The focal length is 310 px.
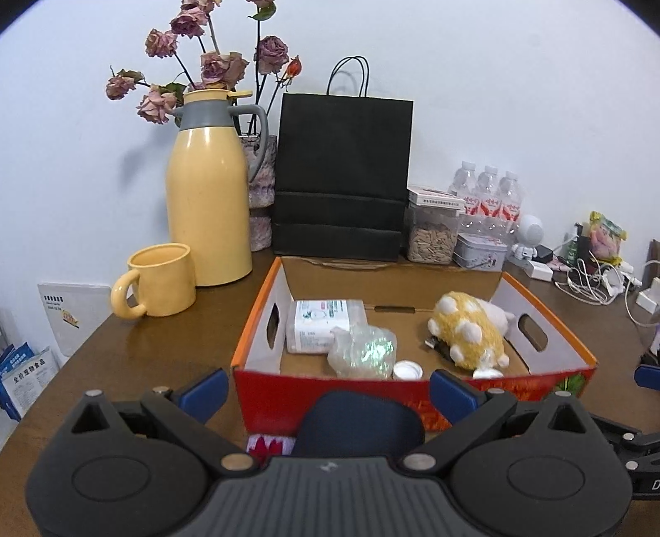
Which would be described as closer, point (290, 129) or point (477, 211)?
point (290, 129)

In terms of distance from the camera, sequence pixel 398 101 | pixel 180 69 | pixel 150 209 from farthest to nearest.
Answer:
1. pixel 150 209
2. pixel 180 69
3. pixel 398 101

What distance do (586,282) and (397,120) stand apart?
1.951ft

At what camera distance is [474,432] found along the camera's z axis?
6.7cm

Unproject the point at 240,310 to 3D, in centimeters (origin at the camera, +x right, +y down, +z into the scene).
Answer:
(-12.1, 5.5, 40.6)

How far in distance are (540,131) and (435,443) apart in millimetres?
849

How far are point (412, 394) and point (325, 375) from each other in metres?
0.12

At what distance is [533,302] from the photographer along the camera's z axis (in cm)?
32.5

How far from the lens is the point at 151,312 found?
0.37 metres

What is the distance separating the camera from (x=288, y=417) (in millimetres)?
205

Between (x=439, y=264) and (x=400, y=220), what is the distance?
12.9cm

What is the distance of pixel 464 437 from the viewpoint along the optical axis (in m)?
0.07

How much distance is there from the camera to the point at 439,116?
2.018ft

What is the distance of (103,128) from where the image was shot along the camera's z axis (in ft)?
1.99

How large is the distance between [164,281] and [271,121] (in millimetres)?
433

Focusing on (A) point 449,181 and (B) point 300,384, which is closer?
(B) point 300,384

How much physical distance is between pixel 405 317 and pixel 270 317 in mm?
195

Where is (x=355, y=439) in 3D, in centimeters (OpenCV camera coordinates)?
(1.4, 9.4, 15.2)

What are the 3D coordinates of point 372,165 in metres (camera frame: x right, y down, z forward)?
(0.079, -0.194, 0.559)

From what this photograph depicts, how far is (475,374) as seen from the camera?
0.27 m

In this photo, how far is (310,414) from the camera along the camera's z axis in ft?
0.55

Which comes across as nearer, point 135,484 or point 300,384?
point 135,484

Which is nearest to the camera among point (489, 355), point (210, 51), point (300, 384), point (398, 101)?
point (300, 384)
